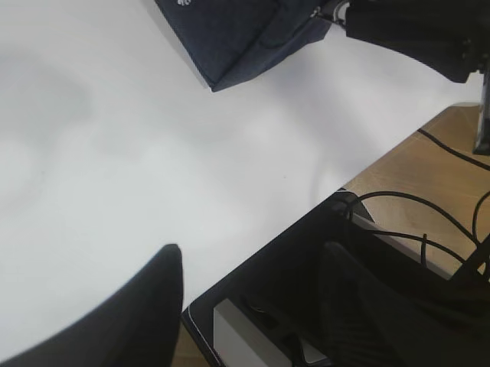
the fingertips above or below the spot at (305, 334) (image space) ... above
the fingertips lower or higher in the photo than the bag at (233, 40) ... lower
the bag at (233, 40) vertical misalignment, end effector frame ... 2.6 inches up
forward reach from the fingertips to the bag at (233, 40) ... 7.3 inches
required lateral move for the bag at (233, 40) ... left
